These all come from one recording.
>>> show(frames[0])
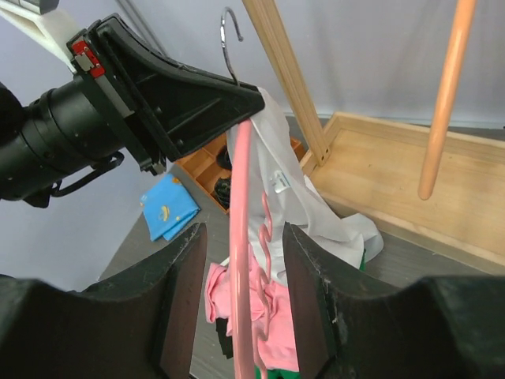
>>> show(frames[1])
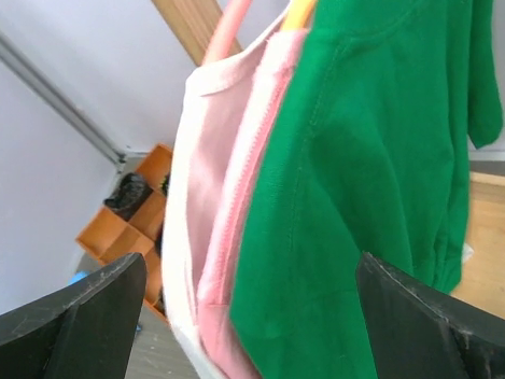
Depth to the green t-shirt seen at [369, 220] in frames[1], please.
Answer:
24.2 cm
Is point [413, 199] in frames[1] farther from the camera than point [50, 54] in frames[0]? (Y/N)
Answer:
N
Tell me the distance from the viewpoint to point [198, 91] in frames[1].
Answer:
21.6 cm
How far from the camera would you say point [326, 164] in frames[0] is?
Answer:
76.3 cm
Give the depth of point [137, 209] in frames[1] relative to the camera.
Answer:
81.0 cm
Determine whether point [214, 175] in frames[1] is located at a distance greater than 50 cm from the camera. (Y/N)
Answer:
N
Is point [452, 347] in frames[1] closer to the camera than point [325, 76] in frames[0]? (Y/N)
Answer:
Y
